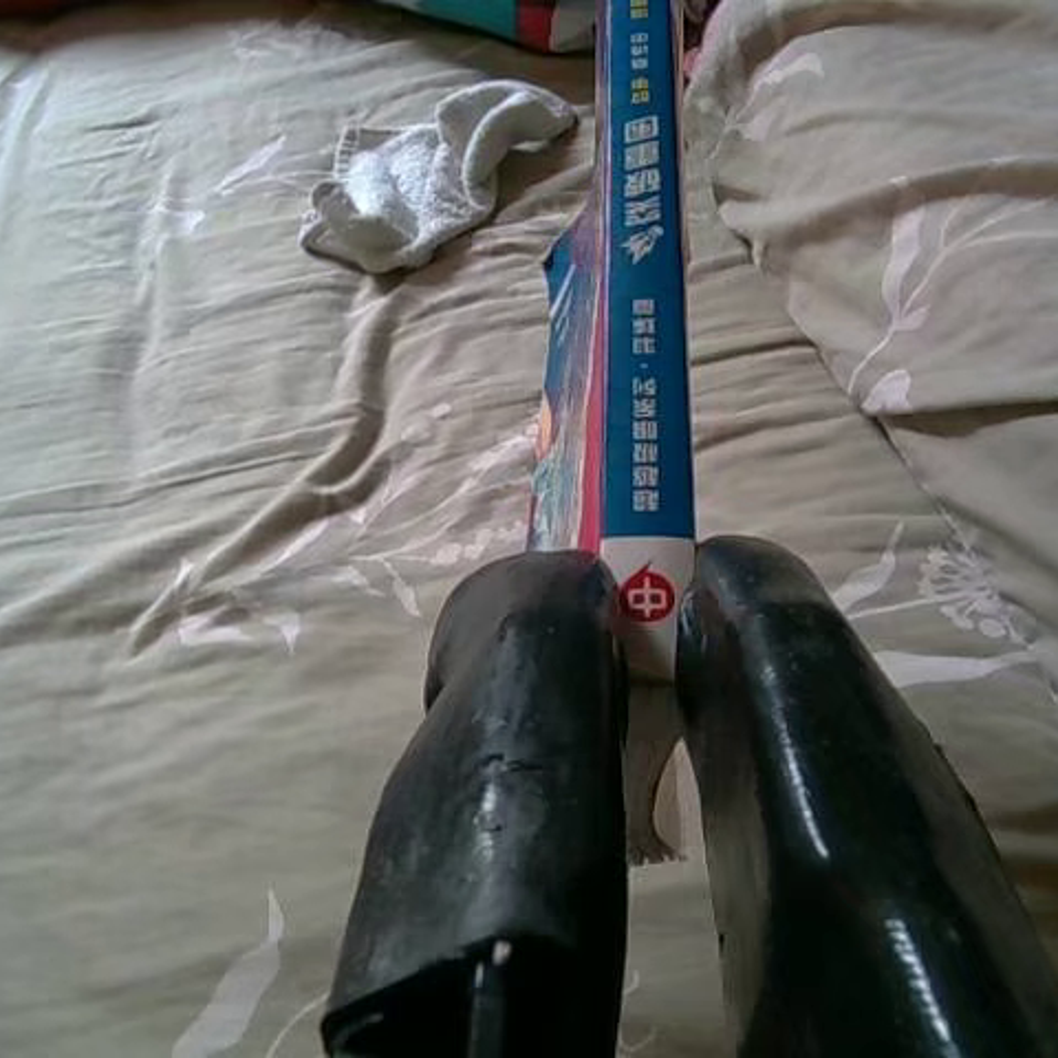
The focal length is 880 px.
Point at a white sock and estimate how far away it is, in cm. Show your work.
Location: (424, 173)
Endpoints: (308, 253), (538, 89)
Size in pixels = √((538 - 308)² + (253 - 89)²) = 282 px
True size ≈ 20.7 cm
Distance = focal length × true size / size in pixels = 880 × 20.7 / 282 = 64.6 cm
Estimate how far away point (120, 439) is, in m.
0.525
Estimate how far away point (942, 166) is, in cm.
39.7
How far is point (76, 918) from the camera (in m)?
0.347
